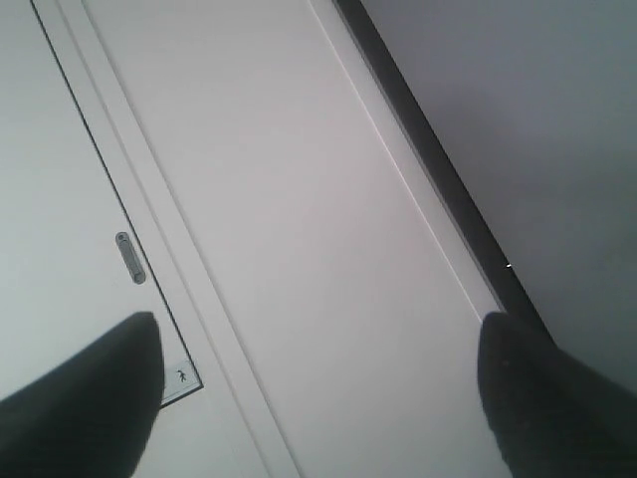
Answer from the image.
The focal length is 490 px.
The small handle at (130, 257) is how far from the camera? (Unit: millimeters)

1247

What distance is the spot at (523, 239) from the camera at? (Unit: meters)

1.048

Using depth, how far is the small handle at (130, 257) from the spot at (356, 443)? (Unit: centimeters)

71.1

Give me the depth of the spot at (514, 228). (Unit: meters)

1.064

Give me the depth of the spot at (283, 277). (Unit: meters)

1.226

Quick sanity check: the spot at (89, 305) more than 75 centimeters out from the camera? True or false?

True.

